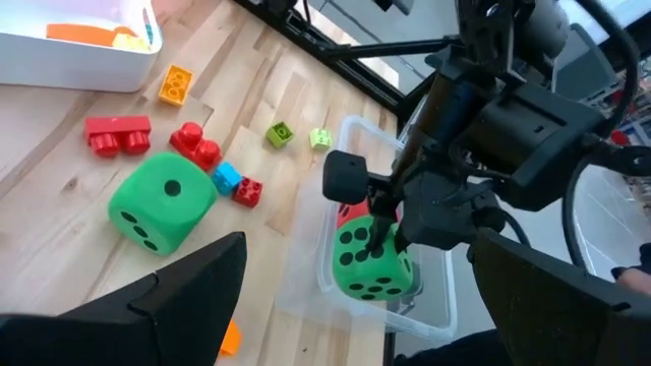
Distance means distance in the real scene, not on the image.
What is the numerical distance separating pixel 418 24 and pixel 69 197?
12.436 ft

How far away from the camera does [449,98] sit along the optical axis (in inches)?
10.45

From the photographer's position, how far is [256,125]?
0.534 metres

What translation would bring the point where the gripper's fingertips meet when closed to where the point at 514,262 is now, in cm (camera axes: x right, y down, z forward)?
(3.7, 0.0, -2.6)

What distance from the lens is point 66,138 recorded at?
0.365 m

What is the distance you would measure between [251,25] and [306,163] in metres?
0.308

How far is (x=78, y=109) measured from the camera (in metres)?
0.386

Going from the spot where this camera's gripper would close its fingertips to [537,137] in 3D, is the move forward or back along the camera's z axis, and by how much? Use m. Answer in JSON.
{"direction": "forward", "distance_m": 0.101}

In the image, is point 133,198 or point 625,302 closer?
point 625,302

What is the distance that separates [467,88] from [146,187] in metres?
0.298

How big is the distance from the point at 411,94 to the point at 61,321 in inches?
30.95

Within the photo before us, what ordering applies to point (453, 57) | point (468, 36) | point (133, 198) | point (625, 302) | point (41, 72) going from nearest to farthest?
point (625, 302)
point (468, 36)
point (453, 57)
point (133, 198)
point (41, 72)

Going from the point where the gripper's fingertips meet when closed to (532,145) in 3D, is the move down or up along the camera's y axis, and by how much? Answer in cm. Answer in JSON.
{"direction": "up", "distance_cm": 4.5}

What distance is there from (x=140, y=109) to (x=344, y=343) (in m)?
0.414

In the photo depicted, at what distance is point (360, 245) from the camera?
14.92 inches

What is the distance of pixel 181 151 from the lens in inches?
16.95

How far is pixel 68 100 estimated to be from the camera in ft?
1.259

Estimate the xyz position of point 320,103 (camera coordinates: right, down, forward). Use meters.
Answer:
(-0.015, -0.165, 0.655)

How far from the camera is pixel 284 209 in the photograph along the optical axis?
48.9 cm

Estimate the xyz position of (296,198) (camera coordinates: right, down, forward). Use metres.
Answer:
(-0.049, 0.020, 0.513)

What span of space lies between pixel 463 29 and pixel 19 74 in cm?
44.1

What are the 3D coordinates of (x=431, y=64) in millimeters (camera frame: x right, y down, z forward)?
(92, -108, 291)

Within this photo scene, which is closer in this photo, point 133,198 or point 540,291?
point 540,291

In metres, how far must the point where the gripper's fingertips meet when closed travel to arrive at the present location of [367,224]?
0.286

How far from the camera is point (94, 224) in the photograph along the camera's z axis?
1.125 ft

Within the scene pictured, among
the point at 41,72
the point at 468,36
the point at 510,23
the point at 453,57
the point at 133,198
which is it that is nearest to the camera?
the point at 510,23

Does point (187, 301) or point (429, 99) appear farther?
point (429, 99)
